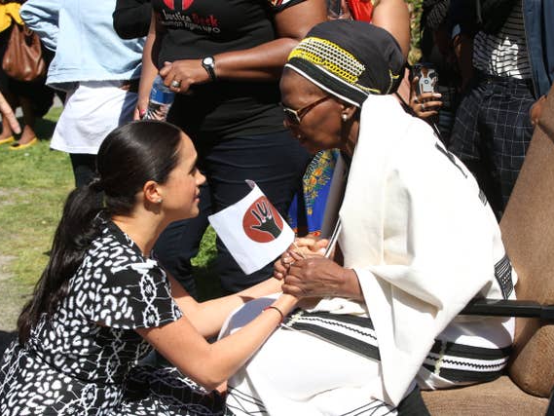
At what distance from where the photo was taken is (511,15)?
3479 mm

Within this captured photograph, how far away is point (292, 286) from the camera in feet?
7.89

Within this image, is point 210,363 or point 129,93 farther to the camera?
point 129,93

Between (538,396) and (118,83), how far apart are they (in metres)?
2.69

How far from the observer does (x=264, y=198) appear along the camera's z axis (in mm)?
2602

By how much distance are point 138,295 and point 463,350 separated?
0.93 metres

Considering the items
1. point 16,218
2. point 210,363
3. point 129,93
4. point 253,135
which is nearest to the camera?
point 210,363

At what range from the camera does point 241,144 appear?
3.39m

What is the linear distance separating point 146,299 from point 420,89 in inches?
62.3

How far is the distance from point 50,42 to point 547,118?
298cm

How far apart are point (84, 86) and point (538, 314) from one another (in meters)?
2.74

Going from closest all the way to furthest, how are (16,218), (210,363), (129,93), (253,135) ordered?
(210,363)
(253,135)
(129,93)
(16,218)

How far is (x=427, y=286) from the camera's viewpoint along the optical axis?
7.30 ft

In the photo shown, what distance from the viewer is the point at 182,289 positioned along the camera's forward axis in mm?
2920

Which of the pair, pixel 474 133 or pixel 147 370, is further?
pixel 474 133

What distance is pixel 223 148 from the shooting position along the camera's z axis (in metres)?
3.43

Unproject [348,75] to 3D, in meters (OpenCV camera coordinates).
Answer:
(0.20, -0.38, 2.46)

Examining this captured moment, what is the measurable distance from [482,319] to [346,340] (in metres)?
0.44

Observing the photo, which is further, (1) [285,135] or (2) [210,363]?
(1) [285,135]

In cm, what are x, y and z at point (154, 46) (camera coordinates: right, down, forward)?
(-53, -70, 372)

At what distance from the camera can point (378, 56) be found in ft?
8.12

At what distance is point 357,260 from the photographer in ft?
8.05

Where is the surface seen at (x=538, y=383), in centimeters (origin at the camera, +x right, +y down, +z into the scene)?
(75, 50, 243)
